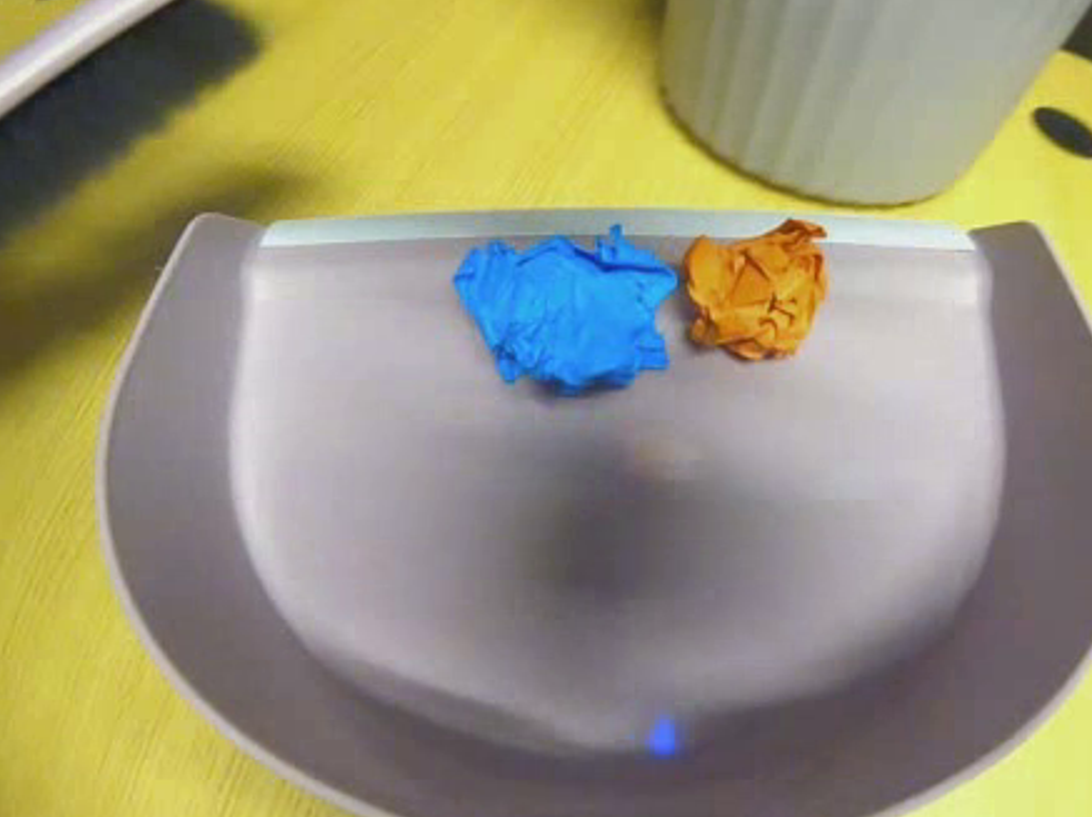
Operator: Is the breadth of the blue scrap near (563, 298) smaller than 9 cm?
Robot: yep
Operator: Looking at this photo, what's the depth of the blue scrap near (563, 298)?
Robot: 17.2 cm
